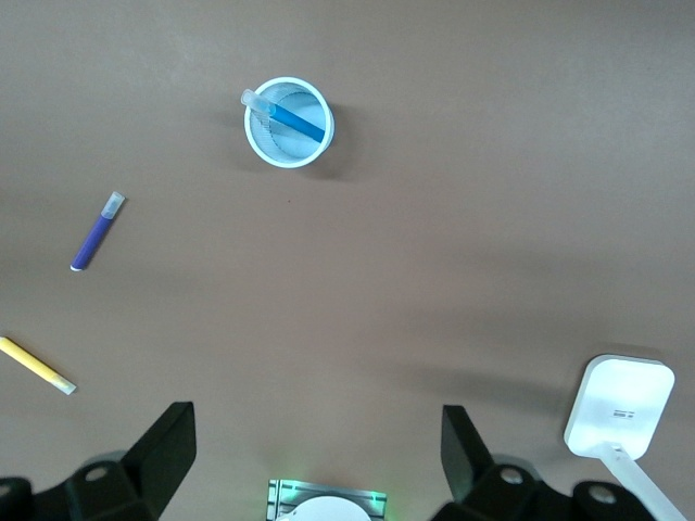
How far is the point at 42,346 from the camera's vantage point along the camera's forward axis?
630mm

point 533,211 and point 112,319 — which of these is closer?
point 533,211

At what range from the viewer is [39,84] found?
522 millimetres

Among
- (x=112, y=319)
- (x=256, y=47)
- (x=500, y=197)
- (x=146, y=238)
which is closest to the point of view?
(x=256, y=47)

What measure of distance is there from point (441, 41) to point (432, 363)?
0.421m

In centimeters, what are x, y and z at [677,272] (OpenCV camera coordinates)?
(43.5, 1.4, 55.3)

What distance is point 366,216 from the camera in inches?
21.68

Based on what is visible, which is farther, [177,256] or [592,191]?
[177,256]

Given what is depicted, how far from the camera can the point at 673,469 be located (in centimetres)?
64.0

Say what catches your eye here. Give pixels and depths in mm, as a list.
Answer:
- blue cup (261, 147): 453 mm
- blue marker (293, 117): 459 mm

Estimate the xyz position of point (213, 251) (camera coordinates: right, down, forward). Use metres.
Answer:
(-0.187, -0.015, 0.574)

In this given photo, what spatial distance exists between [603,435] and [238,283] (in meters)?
0.573

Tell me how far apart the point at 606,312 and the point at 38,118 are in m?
0.795

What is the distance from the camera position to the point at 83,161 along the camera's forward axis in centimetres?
54.7

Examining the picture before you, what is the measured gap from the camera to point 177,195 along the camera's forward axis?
1.820ft

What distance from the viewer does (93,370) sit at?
0.637m

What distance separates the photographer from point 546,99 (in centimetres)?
50.0

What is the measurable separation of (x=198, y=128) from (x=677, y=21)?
1.878 feet
